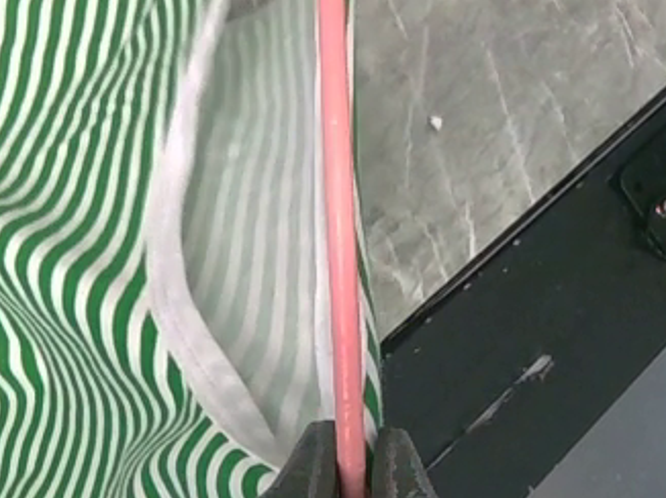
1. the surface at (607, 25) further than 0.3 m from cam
Yes.
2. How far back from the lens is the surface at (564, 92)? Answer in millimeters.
Roughly 490 mm.
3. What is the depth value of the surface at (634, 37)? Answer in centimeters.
Somewhere near 51.2 cm.
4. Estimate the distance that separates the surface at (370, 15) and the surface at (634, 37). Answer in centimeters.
It's about 17.8 cm.
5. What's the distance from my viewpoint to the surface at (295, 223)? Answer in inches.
Maybe 16.2 in.
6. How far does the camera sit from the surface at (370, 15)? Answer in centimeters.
Somewhere near 45.9 cm.
